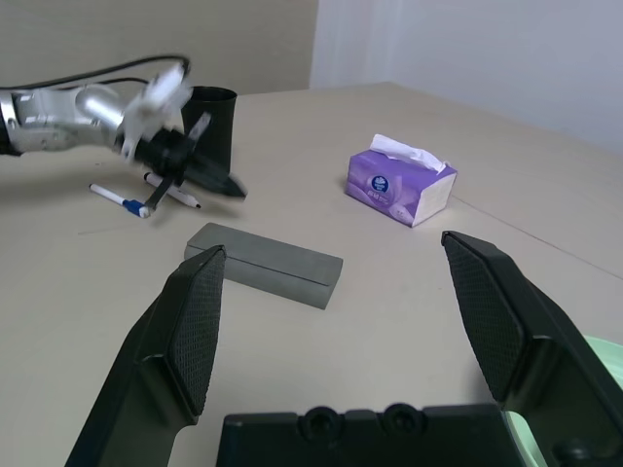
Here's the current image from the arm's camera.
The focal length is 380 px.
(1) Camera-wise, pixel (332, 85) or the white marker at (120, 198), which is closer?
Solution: white marker at (120, 198)
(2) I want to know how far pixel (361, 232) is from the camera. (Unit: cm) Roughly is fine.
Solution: 49
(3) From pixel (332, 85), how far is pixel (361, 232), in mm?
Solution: 1093
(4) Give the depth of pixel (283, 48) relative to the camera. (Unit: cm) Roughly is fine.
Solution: 131
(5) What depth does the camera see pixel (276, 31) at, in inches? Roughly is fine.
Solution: 50
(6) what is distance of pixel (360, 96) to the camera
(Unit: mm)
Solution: 1076
